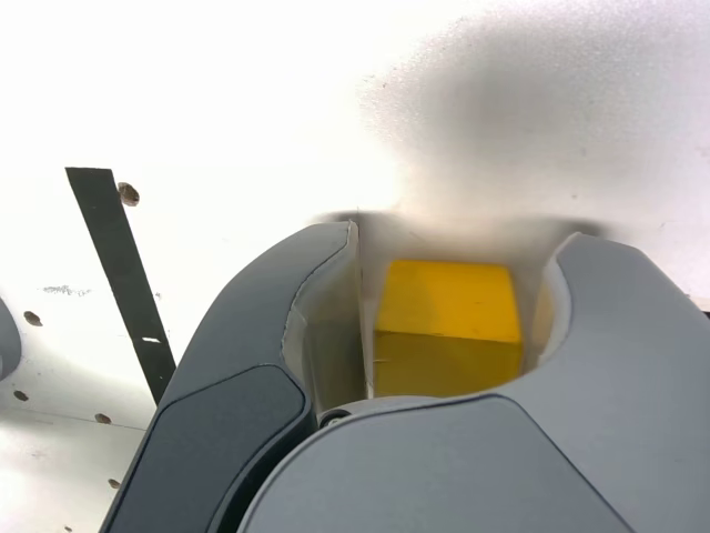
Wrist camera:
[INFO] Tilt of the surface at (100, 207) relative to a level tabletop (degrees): 0
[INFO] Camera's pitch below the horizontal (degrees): 58
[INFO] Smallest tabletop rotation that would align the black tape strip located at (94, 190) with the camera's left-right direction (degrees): 87
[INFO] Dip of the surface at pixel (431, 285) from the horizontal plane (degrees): 89
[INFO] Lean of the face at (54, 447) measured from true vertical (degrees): 90
